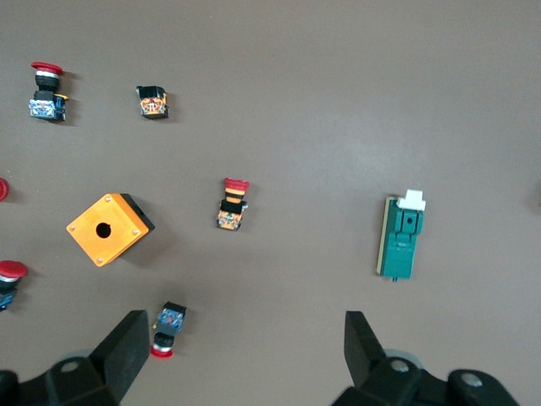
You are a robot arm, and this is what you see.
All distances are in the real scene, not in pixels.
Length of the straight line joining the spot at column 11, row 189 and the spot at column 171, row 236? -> 10.2 inches
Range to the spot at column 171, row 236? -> 20.6 inches
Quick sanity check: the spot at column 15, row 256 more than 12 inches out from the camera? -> Yes
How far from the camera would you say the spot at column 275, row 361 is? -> 21.0 inches
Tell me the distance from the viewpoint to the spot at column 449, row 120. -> 20.3 inches
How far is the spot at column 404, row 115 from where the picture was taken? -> 20.3 inches
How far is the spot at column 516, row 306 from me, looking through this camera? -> 20.9 inches
